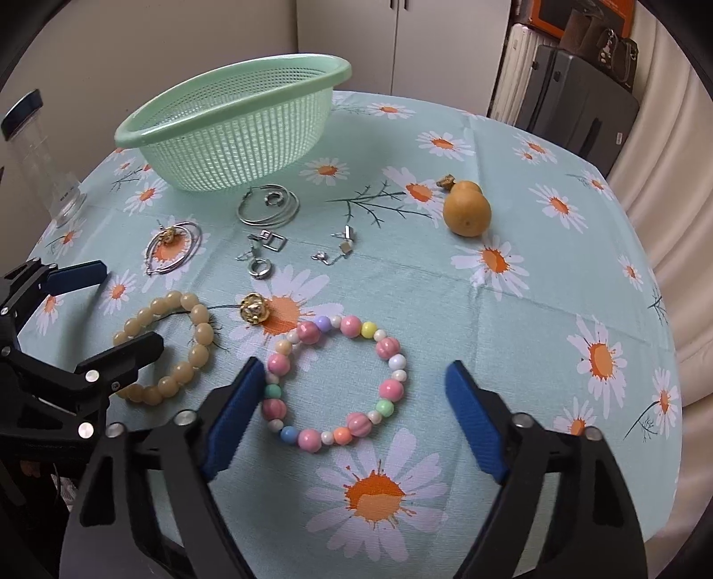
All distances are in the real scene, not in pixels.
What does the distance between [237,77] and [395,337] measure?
32.5 cm

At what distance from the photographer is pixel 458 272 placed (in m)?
0.152

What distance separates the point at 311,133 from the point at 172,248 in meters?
0.135

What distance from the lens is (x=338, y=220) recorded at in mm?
172

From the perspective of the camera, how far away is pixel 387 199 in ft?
0.604

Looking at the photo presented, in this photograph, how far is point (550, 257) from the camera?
0.162m

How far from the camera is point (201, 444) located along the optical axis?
0.205 feet

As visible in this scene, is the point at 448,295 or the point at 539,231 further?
the point at 539,231

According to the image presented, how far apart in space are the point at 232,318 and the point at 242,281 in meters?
0.024

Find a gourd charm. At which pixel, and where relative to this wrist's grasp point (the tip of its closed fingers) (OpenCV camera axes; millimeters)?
(466, 212), offset (66, -87, 18)

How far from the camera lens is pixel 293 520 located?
0.277 ft

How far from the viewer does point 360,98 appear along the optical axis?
0.995 feet

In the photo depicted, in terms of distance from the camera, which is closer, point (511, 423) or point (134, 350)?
point (511, 423)

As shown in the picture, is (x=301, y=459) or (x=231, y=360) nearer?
(x=301, y=459)

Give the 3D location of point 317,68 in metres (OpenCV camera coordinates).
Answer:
(-0.035, -0.225, 0.199)

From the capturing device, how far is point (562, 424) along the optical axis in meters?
0.103

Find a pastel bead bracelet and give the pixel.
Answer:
[308,332]

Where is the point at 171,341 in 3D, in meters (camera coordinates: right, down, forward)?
(-0.100, 0.025, 0.126)

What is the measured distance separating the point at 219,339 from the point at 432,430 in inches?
4.41
